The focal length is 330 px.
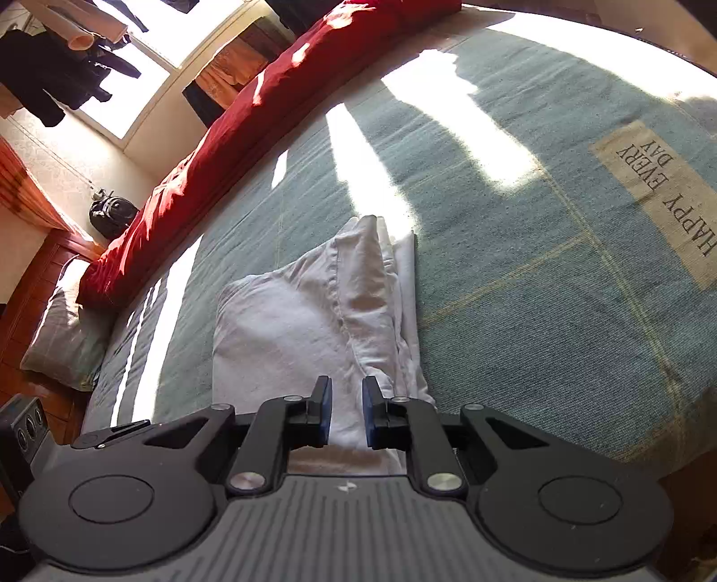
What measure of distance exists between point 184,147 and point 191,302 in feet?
7.125

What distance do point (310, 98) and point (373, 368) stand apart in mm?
718

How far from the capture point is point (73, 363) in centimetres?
99.8

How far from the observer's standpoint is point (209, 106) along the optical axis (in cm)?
149.2

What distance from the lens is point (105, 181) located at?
181.8cm

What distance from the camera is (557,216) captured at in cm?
20.6

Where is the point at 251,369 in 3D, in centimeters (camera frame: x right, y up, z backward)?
(-9.0, -6.2, -30.2)

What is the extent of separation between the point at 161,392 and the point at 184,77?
7.579ft

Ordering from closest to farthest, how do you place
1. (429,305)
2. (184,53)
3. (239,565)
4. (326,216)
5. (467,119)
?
(239,565), (429,305), (467,119), (326,216), (184,53)

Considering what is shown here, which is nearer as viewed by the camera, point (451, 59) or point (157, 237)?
point (451, 59)

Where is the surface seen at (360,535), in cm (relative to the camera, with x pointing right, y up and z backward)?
(0.2, -3.7, -4.3)

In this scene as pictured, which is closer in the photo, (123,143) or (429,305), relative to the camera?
(429,305)

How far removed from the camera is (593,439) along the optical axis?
0.440 feet

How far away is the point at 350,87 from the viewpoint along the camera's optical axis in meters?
0.624

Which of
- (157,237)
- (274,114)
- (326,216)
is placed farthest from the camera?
(157,237)

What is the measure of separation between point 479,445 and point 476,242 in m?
0.204

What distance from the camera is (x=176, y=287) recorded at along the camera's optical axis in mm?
719

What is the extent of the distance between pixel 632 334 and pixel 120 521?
0.755ft

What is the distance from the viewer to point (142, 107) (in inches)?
73.16

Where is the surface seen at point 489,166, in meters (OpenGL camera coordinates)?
(0.131, 0.126, -0.270)

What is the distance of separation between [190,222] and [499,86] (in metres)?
0.860

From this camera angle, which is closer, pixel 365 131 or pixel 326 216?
pixel 326 216

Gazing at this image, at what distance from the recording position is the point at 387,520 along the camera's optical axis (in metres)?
0.047
